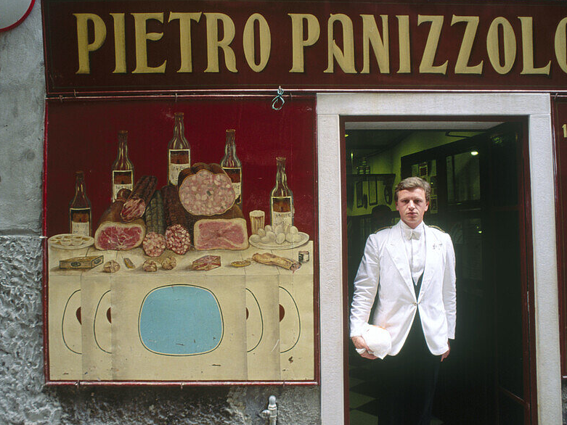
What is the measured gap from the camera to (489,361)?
3599 mm

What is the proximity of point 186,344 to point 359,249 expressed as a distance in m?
4.03

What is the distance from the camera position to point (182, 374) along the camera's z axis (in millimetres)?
2970

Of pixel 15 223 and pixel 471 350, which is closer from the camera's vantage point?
pixel 15 223

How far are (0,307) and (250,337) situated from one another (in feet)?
5.79

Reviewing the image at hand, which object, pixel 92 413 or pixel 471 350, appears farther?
pixel 471 350

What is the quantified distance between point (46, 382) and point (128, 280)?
90 centimetres

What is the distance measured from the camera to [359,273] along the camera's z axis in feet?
10.3

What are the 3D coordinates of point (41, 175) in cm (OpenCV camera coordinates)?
(-173, -26, 298)

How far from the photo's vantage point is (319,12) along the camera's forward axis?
3.11 m

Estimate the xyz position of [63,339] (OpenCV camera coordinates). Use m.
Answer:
(-1.53, 0.88, 2.92)

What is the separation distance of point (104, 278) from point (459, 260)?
296 cm

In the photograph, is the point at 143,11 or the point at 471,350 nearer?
the point at 143,11

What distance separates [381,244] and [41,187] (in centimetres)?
243

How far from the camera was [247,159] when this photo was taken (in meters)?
3.06

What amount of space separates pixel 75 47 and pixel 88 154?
763 mm

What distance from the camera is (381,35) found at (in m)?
3.16

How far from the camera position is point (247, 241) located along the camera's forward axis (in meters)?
3.04

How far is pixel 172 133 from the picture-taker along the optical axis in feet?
9.91

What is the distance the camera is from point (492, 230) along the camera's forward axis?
3560mm

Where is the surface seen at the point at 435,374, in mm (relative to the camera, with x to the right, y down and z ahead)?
(1051, 1128, 3114)
